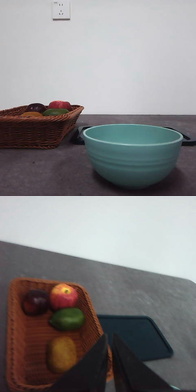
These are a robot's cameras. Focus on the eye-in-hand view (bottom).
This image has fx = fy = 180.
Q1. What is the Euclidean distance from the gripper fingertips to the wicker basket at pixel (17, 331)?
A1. 12 inches.

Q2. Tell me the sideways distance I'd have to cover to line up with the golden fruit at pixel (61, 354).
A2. 4 inches left.

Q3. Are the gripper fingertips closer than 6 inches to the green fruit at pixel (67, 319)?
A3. No.

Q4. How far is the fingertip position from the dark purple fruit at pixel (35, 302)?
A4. 14 inches.

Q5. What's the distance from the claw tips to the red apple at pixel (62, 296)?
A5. 14 inches.

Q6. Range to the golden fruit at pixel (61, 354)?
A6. 14 inches.

